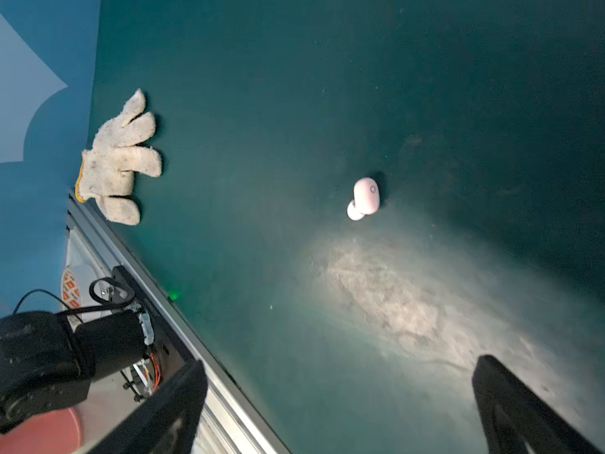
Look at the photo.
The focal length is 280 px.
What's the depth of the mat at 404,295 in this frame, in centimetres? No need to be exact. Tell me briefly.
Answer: 17 centimetres.
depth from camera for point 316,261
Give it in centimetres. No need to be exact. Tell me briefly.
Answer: Point 316,261 sits about 21 centimetres away.
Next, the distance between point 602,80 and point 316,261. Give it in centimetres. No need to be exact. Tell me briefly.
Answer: Around 18 centimetres, point to point.
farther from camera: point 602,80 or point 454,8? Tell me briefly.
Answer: Probably point 454,8.
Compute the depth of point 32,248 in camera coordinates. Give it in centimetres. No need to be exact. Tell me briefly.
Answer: Depth: 55 centimetres.
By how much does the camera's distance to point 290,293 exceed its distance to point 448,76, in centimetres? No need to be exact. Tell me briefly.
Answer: About 9 centimetres.
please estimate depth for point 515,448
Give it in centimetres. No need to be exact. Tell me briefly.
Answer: It's roughly 7 centimetres from the lens.
